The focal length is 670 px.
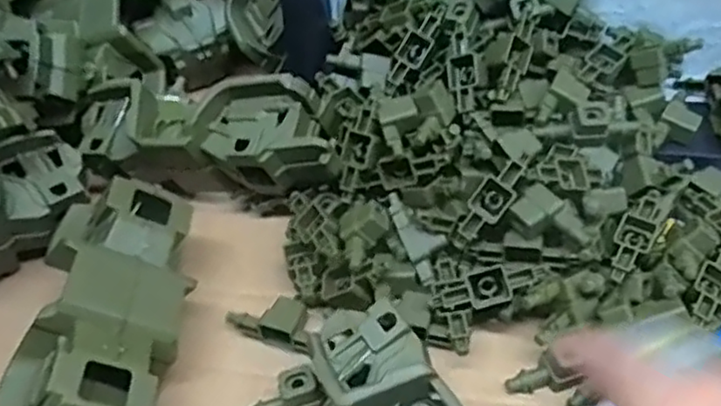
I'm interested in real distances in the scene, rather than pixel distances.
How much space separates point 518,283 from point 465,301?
1.25 inches

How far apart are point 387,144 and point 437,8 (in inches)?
4.17

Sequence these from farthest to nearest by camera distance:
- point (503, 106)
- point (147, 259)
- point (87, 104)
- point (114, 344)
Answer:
point (87, 104), point (503, 106), point (147, 259), point (114, 344)

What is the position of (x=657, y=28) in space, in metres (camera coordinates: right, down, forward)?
(0.214, -0.126, 0.477)

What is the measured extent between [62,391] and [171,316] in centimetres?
7.3

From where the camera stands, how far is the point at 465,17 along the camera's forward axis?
1.440ft

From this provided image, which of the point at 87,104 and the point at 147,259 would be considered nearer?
the point at 147,259

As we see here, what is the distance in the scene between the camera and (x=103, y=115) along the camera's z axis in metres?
0.47

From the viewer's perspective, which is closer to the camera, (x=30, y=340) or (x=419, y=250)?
(x=30, y=340)

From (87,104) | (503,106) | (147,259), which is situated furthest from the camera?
(87,104)

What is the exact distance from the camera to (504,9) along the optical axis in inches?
17.89

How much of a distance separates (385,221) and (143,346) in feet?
0.50

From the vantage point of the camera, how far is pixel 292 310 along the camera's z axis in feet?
1.32

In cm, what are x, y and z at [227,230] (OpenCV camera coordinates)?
(-9.3, 1.9, 47.5)

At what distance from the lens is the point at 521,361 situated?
0.38 meters

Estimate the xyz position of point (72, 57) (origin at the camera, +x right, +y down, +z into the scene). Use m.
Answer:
(-0.197, -0.100, 0.465)

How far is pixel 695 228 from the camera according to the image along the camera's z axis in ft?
1.29

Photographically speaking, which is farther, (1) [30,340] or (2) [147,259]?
(2) [147,259]

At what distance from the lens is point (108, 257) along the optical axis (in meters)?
0.37

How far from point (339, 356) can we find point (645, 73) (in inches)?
11.28

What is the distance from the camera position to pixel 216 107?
16.81 inches

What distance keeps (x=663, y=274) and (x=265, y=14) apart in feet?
1.11

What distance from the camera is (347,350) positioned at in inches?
13.93
